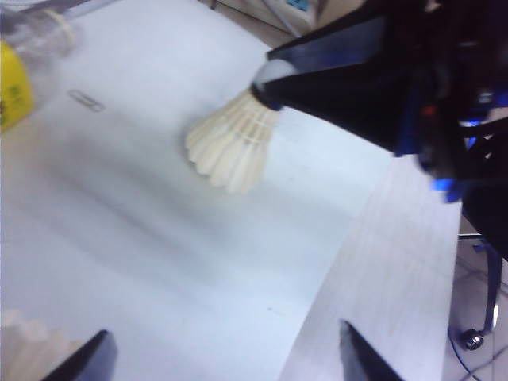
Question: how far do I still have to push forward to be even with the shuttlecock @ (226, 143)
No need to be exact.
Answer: 17 cm

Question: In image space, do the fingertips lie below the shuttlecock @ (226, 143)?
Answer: yes

